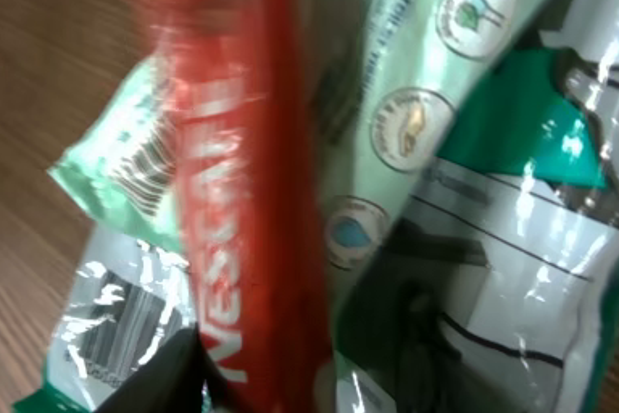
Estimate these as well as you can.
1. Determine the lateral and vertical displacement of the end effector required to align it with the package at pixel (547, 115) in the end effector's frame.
right: 4.1 cm and up: 4.2 cm
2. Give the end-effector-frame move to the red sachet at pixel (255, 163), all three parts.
left: 0.6 cm, up: 4.1 cm and back: 0.6 cm
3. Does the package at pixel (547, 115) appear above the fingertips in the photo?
yes
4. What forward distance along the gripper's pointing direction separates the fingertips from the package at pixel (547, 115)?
0.9 cm
